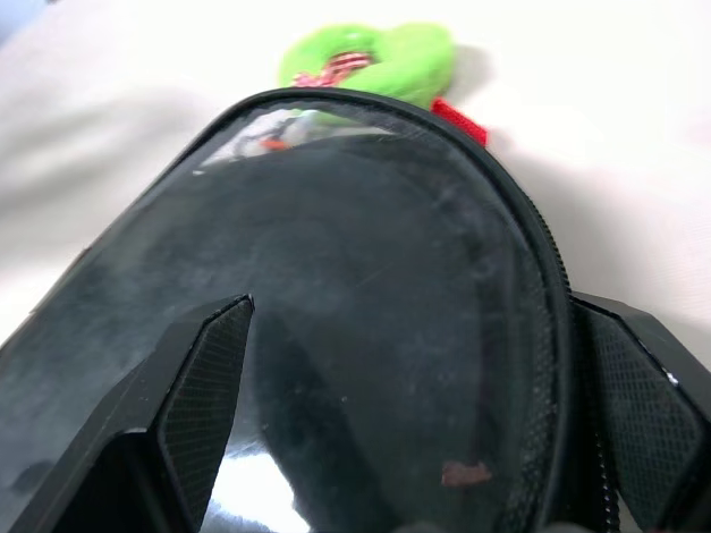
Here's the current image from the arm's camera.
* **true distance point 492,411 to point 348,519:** 3 centimeters
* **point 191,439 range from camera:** 7 centimeters
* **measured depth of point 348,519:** 8 centimeters
